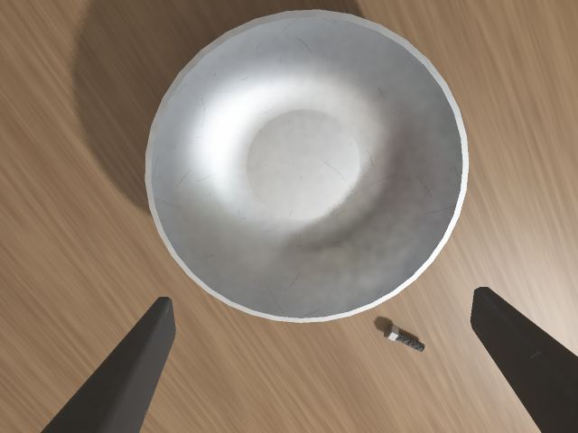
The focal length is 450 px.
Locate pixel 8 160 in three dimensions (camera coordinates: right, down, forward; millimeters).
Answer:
(-162, -33, 259)

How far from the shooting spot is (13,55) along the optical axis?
0.239 m

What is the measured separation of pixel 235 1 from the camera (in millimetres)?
234

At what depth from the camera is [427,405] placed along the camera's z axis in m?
0.337

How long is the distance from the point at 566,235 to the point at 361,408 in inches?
7.38

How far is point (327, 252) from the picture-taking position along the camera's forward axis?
0.907 feet

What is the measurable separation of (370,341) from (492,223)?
0.114 meters

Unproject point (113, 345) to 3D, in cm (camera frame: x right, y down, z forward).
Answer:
(-12.1, 8.9, 30.8)

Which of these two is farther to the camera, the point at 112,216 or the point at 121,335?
the point at 121,335

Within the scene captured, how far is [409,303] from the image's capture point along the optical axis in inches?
11.99

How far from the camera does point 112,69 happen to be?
244 mm

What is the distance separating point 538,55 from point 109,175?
0.835ft

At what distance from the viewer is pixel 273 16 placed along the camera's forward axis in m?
0.199

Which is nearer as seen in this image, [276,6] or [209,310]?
[276,6]

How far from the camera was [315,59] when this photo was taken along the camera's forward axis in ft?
0.760

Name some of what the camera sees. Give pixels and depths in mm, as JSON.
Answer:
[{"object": "bolt", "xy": [401, 337], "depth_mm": 306}, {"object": "bowl", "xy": [306, 166], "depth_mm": 263}]

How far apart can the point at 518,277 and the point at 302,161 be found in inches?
6.62

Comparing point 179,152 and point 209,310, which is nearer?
point 179,152
